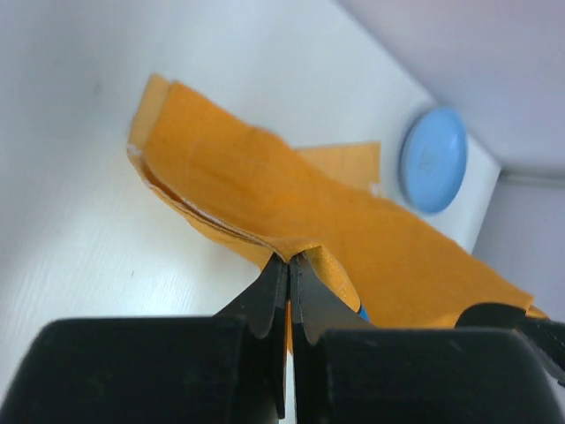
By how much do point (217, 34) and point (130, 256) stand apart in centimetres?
26.9

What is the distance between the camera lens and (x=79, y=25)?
1.043 ft

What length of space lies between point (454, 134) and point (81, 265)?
0.665 meters

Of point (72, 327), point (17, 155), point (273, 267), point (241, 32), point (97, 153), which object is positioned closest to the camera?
point (72, 327)

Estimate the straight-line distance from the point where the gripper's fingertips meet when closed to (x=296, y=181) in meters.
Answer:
0.326

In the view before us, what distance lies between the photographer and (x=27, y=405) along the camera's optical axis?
0.097 feet

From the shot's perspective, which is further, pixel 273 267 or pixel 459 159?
pixel 459 159

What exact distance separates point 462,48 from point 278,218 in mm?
361

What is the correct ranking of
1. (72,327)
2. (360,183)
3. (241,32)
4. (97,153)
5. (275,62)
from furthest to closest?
(360,183) → (275,62) → (241,32) → (97,153) → (72,327)

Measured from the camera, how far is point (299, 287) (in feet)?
0.319

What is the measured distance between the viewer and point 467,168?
29.77 inches

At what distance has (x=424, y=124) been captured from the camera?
62.3 centimetres

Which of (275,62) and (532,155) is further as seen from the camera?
(532,155)

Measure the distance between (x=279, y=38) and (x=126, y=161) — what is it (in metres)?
0.244

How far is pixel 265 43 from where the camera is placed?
0.428 metres

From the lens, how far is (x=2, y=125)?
299 mm

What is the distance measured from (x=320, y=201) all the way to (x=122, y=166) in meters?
0.246

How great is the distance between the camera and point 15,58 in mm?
297

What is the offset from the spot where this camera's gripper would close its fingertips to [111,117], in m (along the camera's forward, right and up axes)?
(0.197, -0.178, 0.115)

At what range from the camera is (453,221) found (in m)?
0.762

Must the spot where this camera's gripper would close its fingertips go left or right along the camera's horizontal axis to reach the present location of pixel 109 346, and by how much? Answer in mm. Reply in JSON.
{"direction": "left", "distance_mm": 18}

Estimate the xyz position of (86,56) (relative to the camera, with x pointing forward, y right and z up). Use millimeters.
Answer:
(325, -191, 148)

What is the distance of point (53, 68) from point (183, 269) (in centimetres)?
24.4

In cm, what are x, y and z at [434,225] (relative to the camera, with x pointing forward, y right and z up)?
(72.2, 31.0, -2.8)

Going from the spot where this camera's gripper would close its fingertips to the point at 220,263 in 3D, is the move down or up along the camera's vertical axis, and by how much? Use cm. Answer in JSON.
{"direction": "down", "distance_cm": 4.7}

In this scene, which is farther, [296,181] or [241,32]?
[296,181]

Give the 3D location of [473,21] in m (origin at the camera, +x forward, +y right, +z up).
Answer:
(0.433, 0.237, 0.243)
